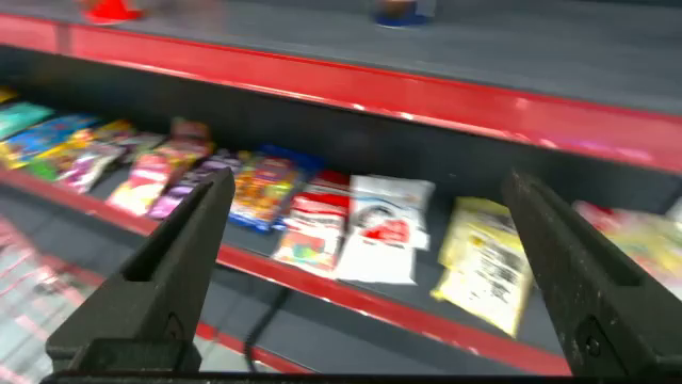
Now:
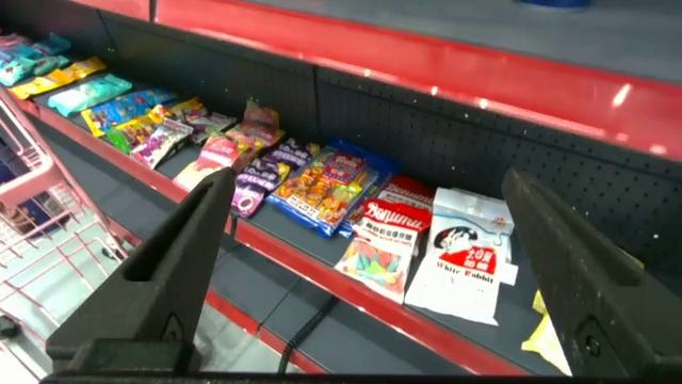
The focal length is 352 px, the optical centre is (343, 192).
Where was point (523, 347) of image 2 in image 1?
[434, 296]
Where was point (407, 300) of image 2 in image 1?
[339, 275]
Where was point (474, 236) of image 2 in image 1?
[389, 213]
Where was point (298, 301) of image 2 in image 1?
[251, 301]
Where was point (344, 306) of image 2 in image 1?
[295, 298]
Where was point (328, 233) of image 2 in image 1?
[264, 228]
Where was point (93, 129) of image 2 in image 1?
[10, 161]
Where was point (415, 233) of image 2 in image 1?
[340, 217]
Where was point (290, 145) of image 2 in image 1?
[220, 154]
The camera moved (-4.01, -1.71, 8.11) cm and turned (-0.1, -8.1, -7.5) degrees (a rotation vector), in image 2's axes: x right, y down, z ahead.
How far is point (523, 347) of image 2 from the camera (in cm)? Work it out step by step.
In image 1: (434, 296)
Lens distortion: small
Corrected for the turn = (434, 296) rotated by (0.1, 8.1, 7.5) degrees = (474, 315)
Shift in x = 474 - 523 = -49 px
Pixels from centre = 474 - 343 = 131 px
Depth = (focal length * move right - pixels from centre * move ahead) / shift = (352 * (-4.01) - 131 * 8.11) / (-49) = (-1411.52 - 1062.41) / (-49) = -2473.93 / (-49) = 50.5 cm
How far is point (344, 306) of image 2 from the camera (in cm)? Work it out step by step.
In image 1: (295, 298)
Lens distortion: small
Corrected for the turn = (295, 298) rotated by (0.1, 8.1, 7.5) degrees = (332, 292)
Shift in y = 292 - 306 = -14 px
Pixels from centre = 292 - 192 = 100 px
Depth = (focal length * move down - pixels from centre * move ahead) / shift = (352 * (-1.71) - 100 * 8.11) / (-14) = (-601.92 - 811) / (-14) = -1412.92 / (-14) = 100.9 cm
